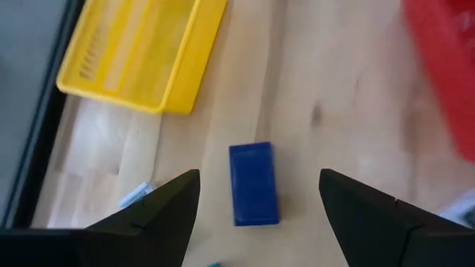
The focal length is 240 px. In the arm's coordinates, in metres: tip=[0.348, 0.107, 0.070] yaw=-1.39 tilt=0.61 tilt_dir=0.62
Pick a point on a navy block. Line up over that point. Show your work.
Navy block: at (253, 184)
Spot straight below the gripper: (282, 179)
Error right in the picture ≈ -0.019 m
Error up in the picture ≈ -0.004 m
Picture right, in the arm's axes = (cos(yaw), sin(yaw)) = (cos(-1.39), sin(-1.39)) = (0.180, -0.984)
Picture up, in the arm's axes = (-sin(yaw), cos(yaw)) = (0.984, 0.180)
Move = error right × picture right + error up × picture up = -0.019 × (0.180, -0.984) + (-0.004) × (0.984, 0.180) = (-0.007, 0.018) m
Goal = tip + move = (0.348, 0.107) + (-0.007, 0.018) = (0.341, 0.125) m
Distance to move = √((-0.007)² + 0.018²) = 0.019 m
Lined up before moving (within 0.02 m)? 0.019 < 0.02, so yes
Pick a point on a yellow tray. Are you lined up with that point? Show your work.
Yellow tray: at (141, 51)
Spot straight below the gripper: (282, 179)
Error right in the picture ≈ -0.137 m
Error up in the picture ≈ 0.129 m
Picture right, in the arm's axes = (cos(yaw), sin(yaw)) = (cos(-1.39), sin(-1.39)) = (0.180, -0.984)
Picture up, in the arm's axes = (-sin(yaw), cos(yaw)) = (0.984, 0.180)
Move = error right × picture right + error up × picture up = -0.137 × (0.180, -0.984) + 0.129 × (0.984, 0.180) = (0.102, 0.158) m
Goal = tip + move = (0.348, 0.107) + (0.102, 0.158) = (0.450, 0.265) m
Distance to move = √(0.102² + 0.158²) = 0.188 m
Lined up (within 0.02 m)? 0.188 ≥ 0.02, so no
